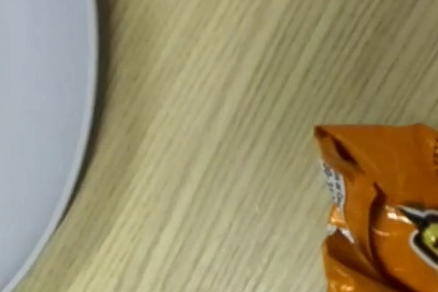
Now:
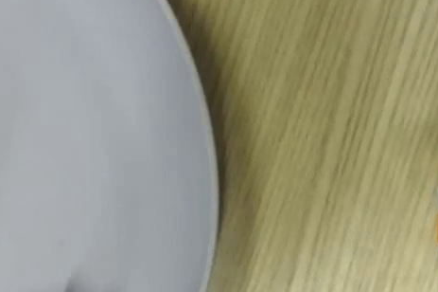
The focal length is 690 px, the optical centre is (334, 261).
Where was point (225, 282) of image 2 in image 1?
[93, 211]
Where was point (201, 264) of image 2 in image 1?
[62, 185]
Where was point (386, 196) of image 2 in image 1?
[282, 159]
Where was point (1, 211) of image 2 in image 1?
out of view
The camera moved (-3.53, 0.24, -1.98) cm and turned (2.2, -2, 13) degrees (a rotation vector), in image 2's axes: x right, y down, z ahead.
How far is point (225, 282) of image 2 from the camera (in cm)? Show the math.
Match in image 1: (93, 211)
Lens distortion: small
Corrected for the turn = (93, 211) rotated by (-2.2, 2, -13) degrees = (118, 290)
Shift in x = 118 − 225 = -107 px
Pixels from centre = 118 − 334 = -216 px
Depth = (focal length × move right − pixels from centre × move ahead) ÷ shift = (690 × (-3.53) − (-216) × (-1.98)) ÷ (-107) = (-2435.7 − 427.68) ÷ (-107) = -2863.38 ÷ (-107) = 26.8 cm
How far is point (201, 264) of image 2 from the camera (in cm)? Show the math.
Match in image 1: (62, 185)
Lens distortion: small
Corrected for the turn = (62, 185) rotated by (-2.2, 2, -13) degrees = (83, 272)
Shift in x = 83 − 201 = -118 px
Pixels from centre = 83 − 334 = -251 px
Depth = (focal length × move right − pixels from centre × move ahead) ÷ shift = (690 × (-3.53) − (-251) × (-1.98)) ÷ (-118) = (-2435.7 − 496.98) ÷ (-118) = -2932.68 ÷ (-118) = 24.9 cm
